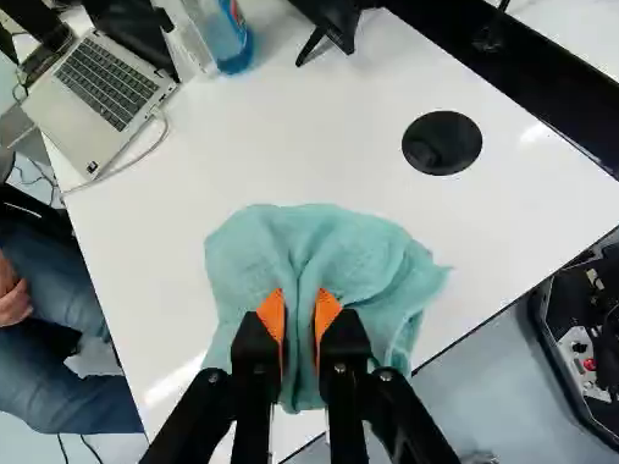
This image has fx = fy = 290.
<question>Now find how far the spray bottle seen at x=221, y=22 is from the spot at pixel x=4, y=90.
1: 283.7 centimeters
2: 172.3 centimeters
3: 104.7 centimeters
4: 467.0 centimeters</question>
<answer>1</answer>
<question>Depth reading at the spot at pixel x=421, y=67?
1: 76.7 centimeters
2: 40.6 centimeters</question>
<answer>2</answer>
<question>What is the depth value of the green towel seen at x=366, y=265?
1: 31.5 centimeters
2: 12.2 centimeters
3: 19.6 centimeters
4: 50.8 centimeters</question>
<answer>3</answer>
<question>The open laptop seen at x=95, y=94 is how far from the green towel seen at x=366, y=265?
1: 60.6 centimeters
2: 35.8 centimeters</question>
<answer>1</answer>
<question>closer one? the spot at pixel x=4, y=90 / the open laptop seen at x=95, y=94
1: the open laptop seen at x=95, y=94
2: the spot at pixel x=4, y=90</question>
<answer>1</answer>
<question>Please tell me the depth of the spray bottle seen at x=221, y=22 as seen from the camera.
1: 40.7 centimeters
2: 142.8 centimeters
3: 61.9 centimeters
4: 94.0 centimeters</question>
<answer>1</answer>
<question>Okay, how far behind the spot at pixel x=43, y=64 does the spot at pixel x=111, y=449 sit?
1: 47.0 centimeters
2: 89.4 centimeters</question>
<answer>1</answer>
